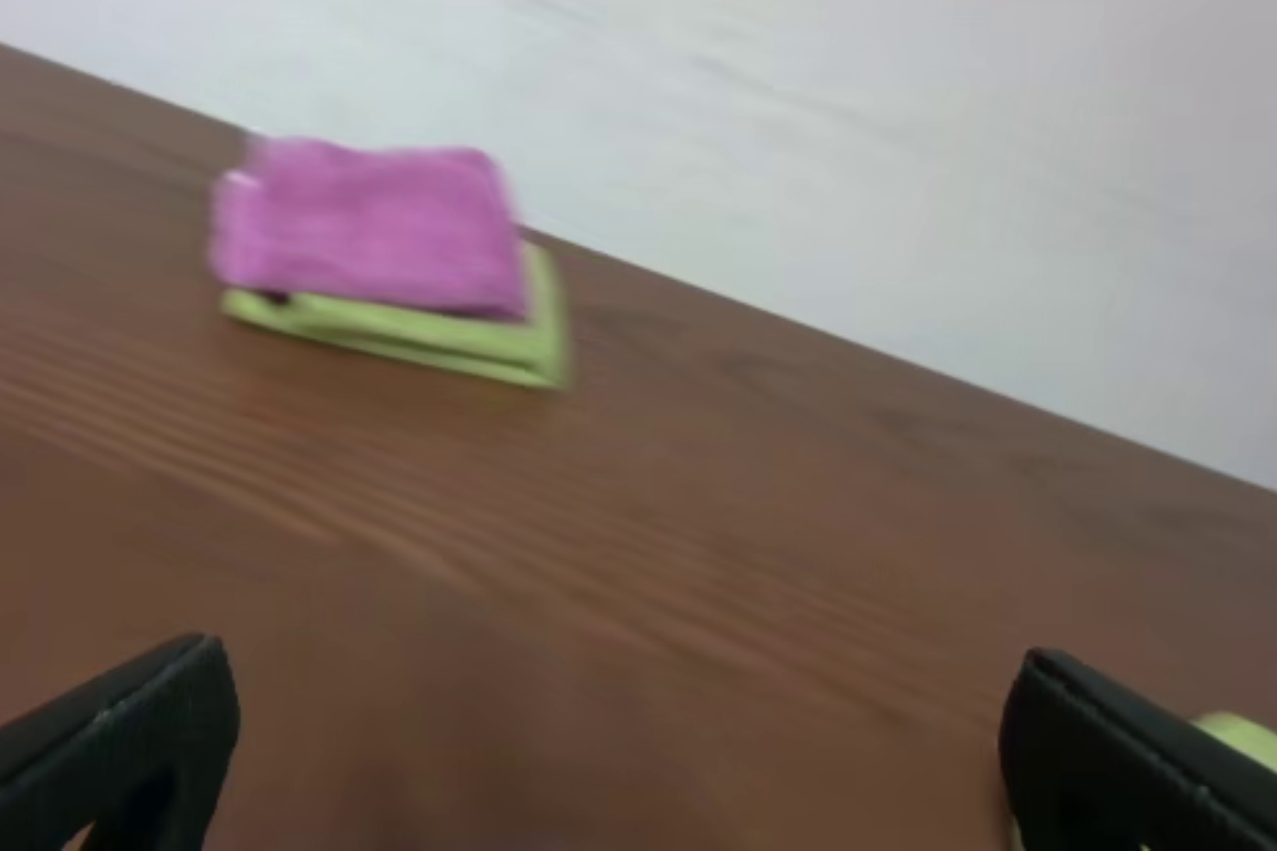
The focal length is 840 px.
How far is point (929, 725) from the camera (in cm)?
33.7
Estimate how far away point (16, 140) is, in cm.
50.1
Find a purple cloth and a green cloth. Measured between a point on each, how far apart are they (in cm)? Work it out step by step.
Purple cloth: pixel (358, 226), depth ≈ 43.0 cm
Green cloth: pixel (484, 347), depth ≈ 43.2 cm
Gap in the image plane ≈ 9.0 cm
Depth gap = 43.2 − 43.0 = 0.2 cm
Total distance = √(gap in the image plane² + depth gap²) = √(9.0² + 0.2²) = 9.0 cm
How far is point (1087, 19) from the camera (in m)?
0.539
